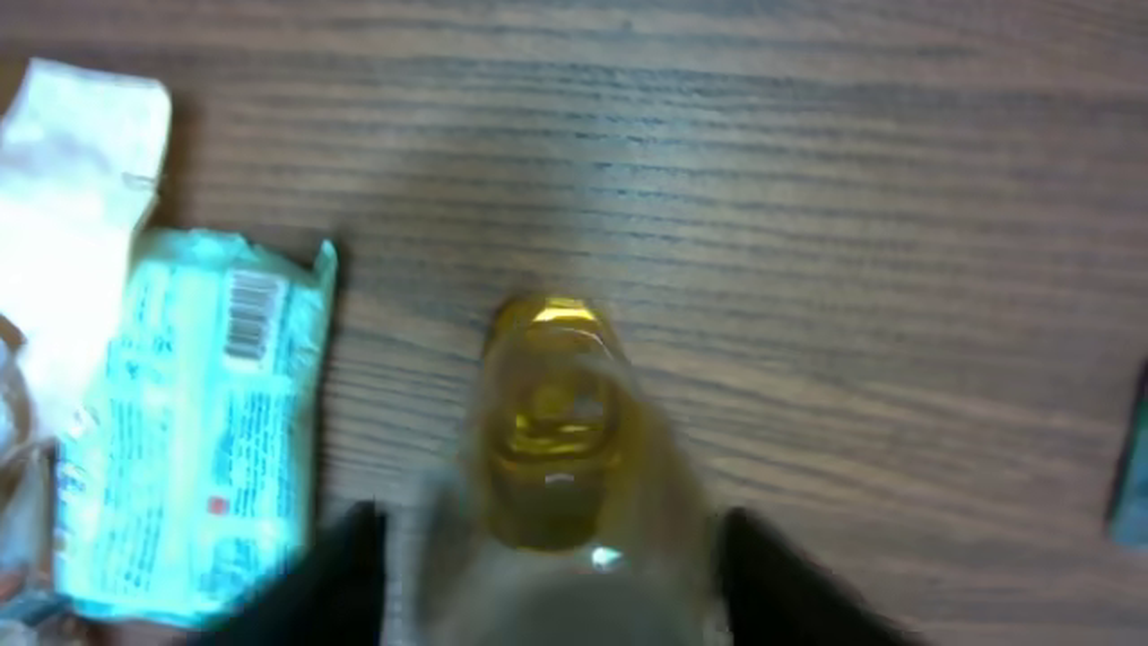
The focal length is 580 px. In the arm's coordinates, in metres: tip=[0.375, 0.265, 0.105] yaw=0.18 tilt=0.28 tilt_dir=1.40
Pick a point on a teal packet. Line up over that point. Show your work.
Teal packet: at (185, 467)
Going straight down, the gripper lands at: (539, 369)
Offset right in the image ~ -0.108 m
Offset up in the image ~ -0.023 m
Image right, in the arm's axes = (cos(yaw), sin(yaw)) = (cos(0.18), sin(0.18)) = (0.984, 0.179)
Image up, in the arm's axes = (-sin(yaw), cos(yaw)) = (-0.179, 0.984)
Move = offset right * image right + offset up * image up = -0.108 * (0.984, 0.179) + (-0.023) * (-0.179, 0.984) = (-0.102, -0.042) m
Target = tip + move = (0.375, 0.265) + (-0.102, -0.042) = (0.273, 0.223) m
Distance to move = sqrt((-0.102)**2 + (-0.042)**2) = 0.110 m
Lined up before moving (within 0.02 m)? 0.110 >= 0.02, so no
